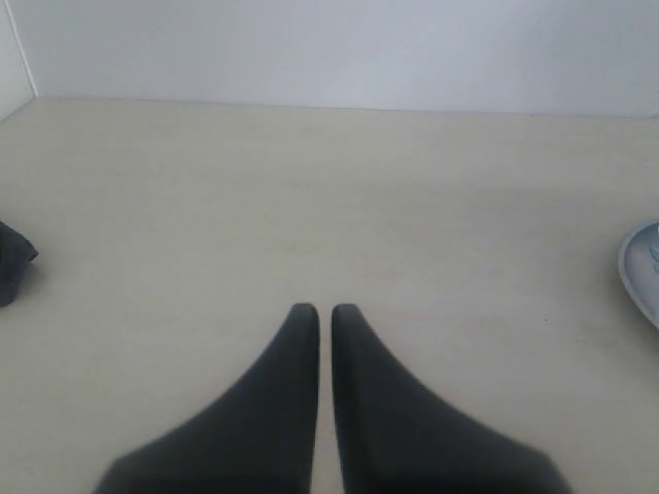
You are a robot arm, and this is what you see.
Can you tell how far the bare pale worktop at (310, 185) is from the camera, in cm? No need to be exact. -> 51
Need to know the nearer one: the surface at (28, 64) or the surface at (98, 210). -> surface at (98, 210)
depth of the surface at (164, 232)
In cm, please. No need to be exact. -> 44
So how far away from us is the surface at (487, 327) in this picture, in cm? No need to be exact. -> 35
